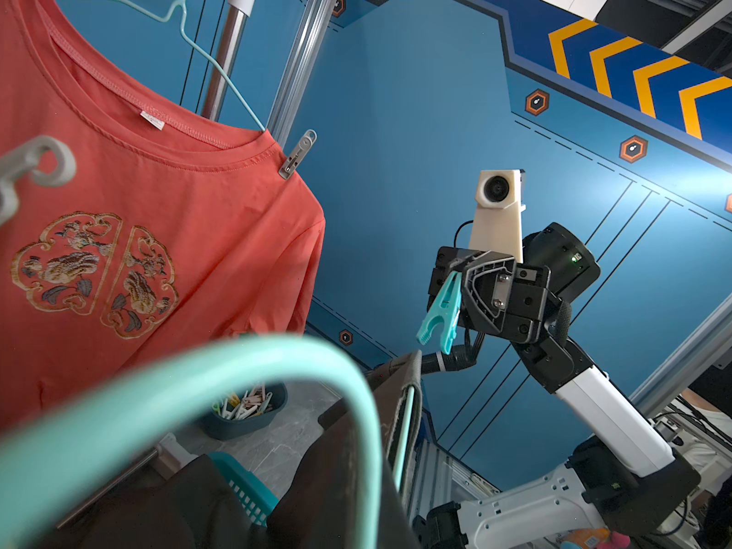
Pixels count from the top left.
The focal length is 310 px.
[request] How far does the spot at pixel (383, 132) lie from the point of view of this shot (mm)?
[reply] 724 mm
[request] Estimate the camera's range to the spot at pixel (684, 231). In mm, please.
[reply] 583 mm
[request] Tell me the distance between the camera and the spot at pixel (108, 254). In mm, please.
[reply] 335 mm
